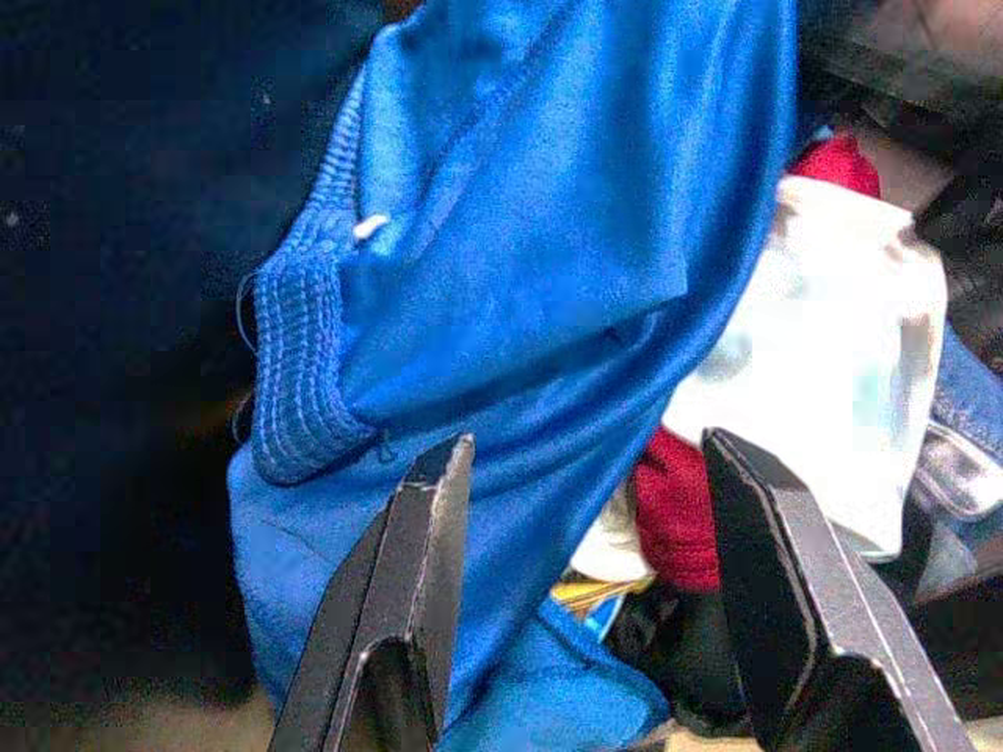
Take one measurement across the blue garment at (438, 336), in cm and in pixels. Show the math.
Actual span ≈ 12.6 cm
Edge pixels: (256, 296), (672, 388)
Span in the image = sqrt((672 - 256)^2 + (388 - 296)^2) = 426 px
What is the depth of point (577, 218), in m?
0.16
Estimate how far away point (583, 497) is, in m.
0.18
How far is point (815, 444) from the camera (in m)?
0.20
